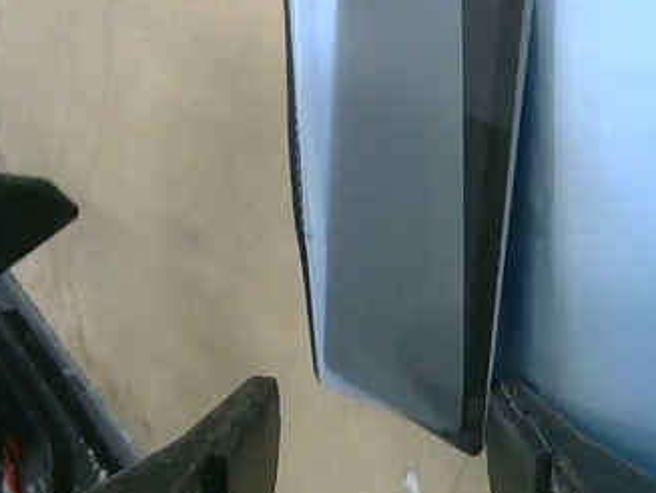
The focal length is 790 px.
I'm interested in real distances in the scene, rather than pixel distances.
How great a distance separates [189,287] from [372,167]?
0.400ft

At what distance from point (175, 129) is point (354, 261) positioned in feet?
0.372

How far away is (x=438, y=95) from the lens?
14.1 cm

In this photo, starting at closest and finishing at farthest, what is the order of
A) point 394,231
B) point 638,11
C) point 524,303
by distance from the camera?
1. point 638,11
2. point 524,303
3. point 394,231

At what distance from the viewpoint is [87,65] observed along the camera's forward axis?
31.6 cm

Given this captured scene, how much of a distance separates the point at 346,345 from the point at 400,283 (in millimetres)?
26

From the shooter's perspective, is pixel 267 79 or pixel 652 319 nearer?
pixel 652 319

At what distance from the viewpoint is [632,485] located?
8.7cm

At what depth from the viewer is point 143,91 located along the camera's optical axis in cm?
27.6

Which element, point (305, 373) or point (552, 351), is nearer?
point (552, 351)

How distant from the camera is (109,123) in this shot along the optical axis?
1.004ft

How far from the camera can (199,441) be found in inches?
4.20

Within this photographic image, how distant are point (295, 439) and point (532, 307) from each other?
0.359 ft

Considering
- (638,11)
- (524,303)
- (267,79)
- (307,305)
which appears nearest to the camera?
(638,11)

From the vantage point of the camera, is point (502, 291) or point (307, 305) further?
point (307, 305)

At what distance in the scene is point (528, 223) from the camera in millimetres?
131

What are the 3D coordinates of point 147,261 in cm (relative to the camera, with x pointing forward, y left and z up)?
(29.1, 6.5, -0.6)

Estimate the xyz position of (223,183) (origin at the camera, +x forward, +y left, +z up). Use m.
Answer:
(0.237, 0.030, 0.018)

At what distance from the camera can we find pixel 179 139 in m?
0.258

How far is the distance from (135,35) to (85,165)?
7.6 cm

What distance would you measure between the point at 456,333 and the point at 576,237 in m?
0.032

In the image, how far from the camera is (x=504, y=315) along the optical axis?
13.9cm

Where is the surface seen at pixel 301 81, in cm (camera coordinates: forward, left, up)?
(17.9, 0.5, 3.6)
